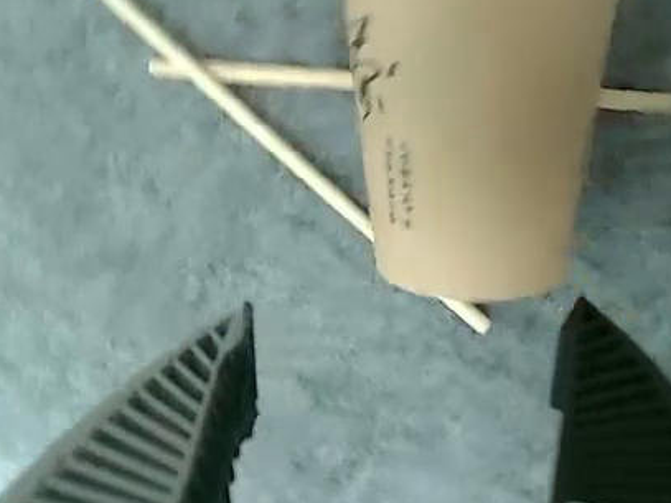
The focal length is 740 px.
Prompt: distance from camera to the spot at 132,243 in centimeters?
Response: approx. 28.1cm

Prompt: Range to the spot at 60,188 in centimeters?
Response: approx. 29.1cm

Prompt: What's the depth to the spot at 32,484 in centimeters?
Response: approx. 8.8cm

